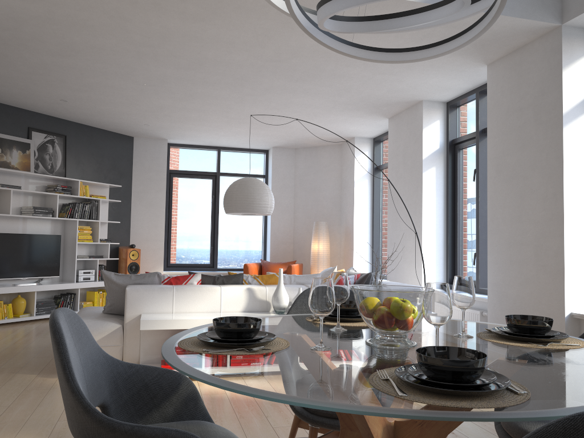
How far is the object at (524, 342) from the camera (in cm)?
183.4
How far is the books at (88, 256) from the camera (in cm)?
802.7
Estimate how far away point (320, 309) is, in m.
1.541
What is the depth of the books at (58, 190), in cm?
757.8
